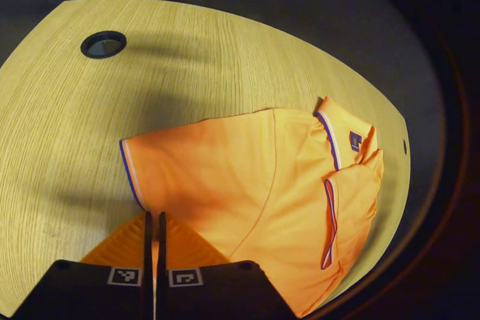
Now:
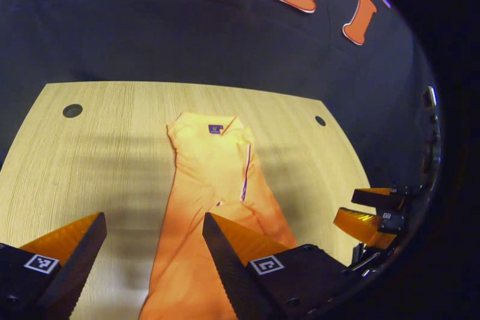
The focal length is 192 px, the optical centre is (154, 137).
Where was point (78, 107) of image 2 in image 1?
[117, 37]
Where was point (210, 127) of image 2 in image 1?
[351, 137]
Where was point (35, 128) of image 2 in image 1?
[22, 78]
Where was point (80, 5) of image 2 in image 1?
out of view
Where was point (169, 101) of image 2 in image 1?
[294, 62]
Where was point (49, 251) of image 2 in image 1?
on the gripper
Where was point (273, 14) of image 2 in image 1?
out of view
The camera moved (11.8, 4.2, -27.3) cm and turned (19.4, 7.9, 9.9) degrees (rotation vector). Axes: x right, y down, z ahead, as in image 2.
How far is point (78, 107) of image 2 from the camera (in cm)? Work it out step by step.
Match in image 1: (117, 37)
Lens distortion: too large to triangulate
Depth ≈ 52.8 cm
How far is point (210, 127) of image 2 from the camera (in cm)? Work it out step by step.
Match in image 1: (351, 137)
Lens distortion: too large to triangulate
Depth ≈ 47.9 cm
